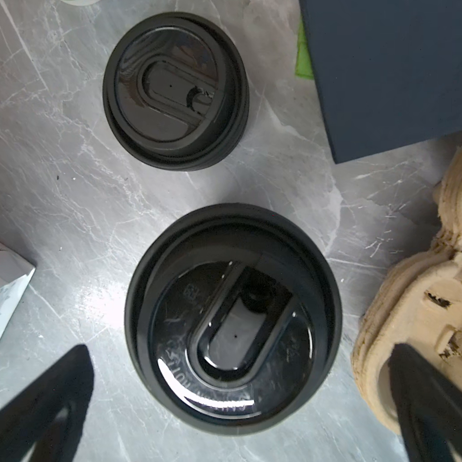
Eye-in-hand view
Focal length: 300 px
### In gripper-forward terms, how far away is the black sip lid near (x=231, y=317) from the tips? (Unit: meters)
About 0.016 m.

